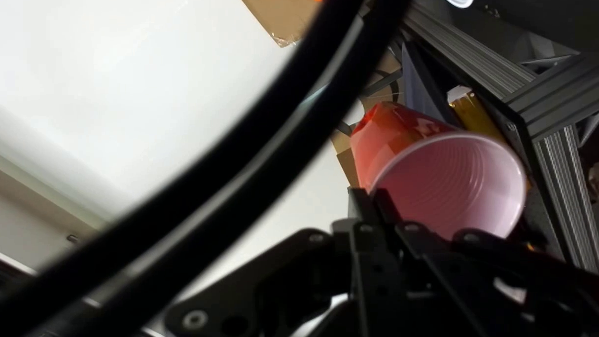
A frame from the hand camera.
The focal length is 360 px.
How far apart, point to point, are the spot at [165, 73] and the spot at [42, 176]? Answer in m. Format: JSON Answer: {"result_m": 0.89}
Estimate depth: the spot at [382, 301]. Answer in m. Format: JSON Answer: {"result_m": 0.08}
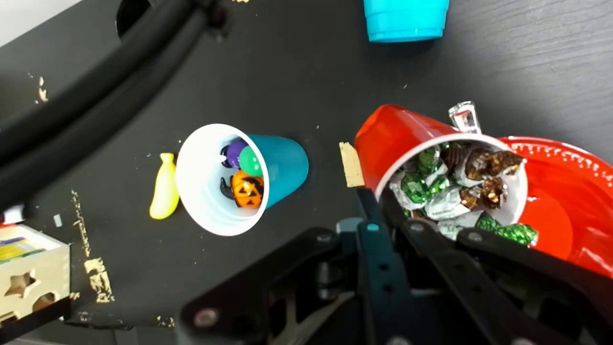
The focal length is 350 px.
How far apart, point to point, are the spot at [542, 107] and the spot at [586, 241]? Answer in m. Format: JSON Answer: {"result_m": 0.11}
Estimate depth: the spot at [397, 231]. Answer in m. Format: JSON Answer: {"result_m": 0.13}
